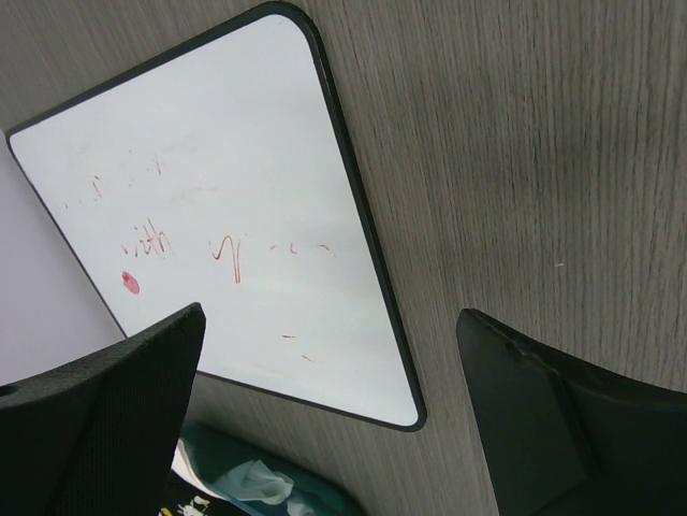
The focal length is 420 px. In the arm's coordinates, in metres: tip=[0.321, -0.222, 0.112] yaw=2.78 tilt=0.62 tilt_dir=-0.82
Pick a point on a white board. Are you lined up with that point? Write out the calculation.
White board: at (194, 182)
Spot straight below the gripper: (438, 204)
Gap right in the image: about -0.180 m
Gap up in the image: about -0.030 m (measured parallel to the ground, though from here the point appears above the landing spot)
Image right, in the arm's axes = (cos(yaw), sin(yaw)) = (cos(2.78), sin(2.78)) = (-0.935, 0.354)
Image up, in the arm's axes = (-sin(yaw), cos(yaw)) = (-0.354, -0.935)
Move = gap right * image right + gap up * image up = -0.180 * (-0.935, 0.354) + (-0.030) * (-0.354, -0.935) = (0.179, -0.036) m
New position = tip + move = (0.321, -0.222) + (0.179, -0.036) = (0.500, -0.258) m
Length of the move = sqrt(0.179^2 + (-0.036)^2) = 0.183 m
Lined up (within 0.02 m)? 0.183 >= 0.02, so no
